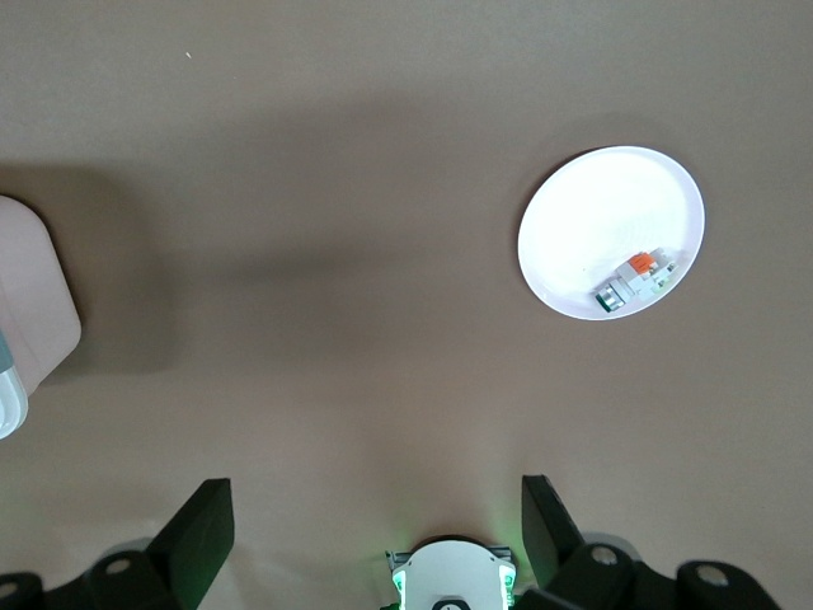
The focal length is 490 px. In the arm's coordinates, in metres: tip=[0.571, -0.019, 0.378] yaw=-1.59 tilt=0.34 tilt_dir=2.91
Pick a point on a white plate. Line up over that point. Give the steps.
White plate: pixel (619, 202)
Spot straight below the gripper: (421, 203)
Offset right in the picture ≈ 0.199 m
Offset up in the picture ≈ 0.003 m
Picture right, in the arm's axes = (cos(yaw), sin(yaw)) = (cos(-1.59), sin(-1.59)) = (-0.019, -1.000)
Picture up, in the arm's axes = (-sin(yaw), cos(yaw)) = (1.000, -0.019)
Move = offset right × picture right + offset up × picture up = 0.199 × (-0.019, -1.000) + 0.003 × (1.000, -0.019) = (-0.001, -0.199) m
Target = tip + move = (0.571, -0.019) + (-0.001, -0.199) = (0.570, -0.218) m
Distance to move = √((-0.001)² + (-0.199)²) = 0.199 m
Lined up to begin with (within 0.02 m)? 0.199 ≥ 0.02, so no
